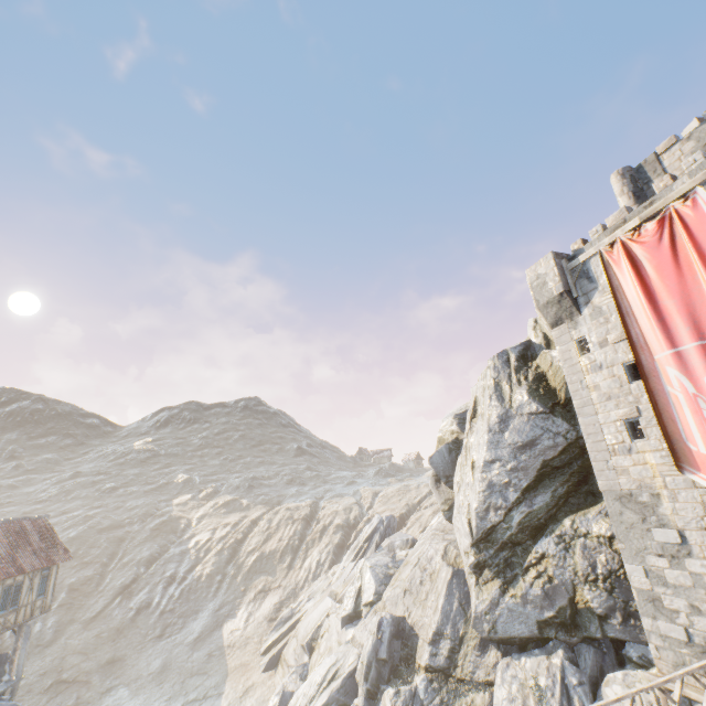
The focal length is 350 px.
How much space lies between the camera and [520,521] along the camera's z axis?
16.4m

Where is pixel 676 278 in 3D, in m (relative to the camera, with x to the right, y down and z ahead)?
(9.93, -2.28, 10.83)

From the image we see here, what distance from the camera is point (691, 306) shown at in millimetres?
10477

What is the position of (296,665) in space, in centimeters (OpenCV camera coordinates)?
(-462, 2543, 2870)

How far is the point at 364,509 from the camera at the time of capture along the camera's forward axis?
59.4 metres

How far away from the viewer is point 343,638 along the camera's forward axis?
87.7 feet

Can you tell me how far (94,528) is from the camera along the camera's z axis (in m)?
55.2

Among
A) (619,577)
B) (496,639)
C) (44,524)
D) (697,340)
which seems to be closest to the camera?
(697,340)

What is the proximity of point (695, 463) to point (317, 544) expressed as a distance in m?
47.6

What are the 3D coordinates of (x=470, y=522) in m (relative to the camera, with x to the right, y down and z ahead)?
(6.19, 8.93, 18.61)

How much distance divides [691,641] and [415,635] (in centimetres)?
1553

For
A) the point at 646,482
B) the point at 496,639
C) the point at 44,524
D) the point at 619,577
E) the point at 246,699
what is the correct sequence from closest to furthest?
1. the point at 646,482
2. the point at 619,577
3. the point at 496,639
4. the point at 44,524
5. the point at 246,699

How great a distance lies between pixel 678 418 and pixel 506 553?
33.6 ft

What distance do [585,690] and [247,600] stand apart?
38496mm

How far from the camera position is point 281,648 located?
32.4 meters

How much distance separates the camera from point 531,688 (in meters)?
14.3

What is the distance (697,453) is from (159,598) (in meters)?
52.3

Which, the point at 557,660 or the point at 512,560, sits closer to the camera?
the point at 557,660

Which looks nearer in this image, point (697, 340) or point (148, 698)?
point (697, 340)

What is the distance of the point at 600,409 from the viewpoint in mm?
13023

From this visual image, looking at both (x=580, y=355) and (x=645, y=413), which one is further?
(x=580, y=355)

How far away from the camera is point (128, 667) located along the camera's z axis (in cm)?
3325

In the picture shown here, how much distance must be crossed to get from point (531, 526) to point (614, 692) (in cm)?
566
